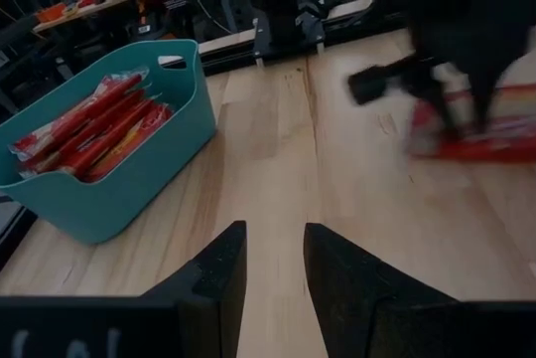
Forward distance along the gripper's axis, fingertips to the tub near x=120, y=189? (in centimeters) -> Approximately 22.4 cm.
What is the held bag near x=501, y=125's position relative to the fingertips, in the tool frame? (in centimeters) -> 23.5 cm to the right, 0.1 cm up and 21.7 cm forward.
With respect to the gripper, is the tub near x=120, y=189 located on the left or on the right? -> Left.
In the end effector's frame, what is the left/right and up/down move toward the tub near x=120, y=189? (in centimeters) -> 15.2 cm to the left and 6.9 cm down.
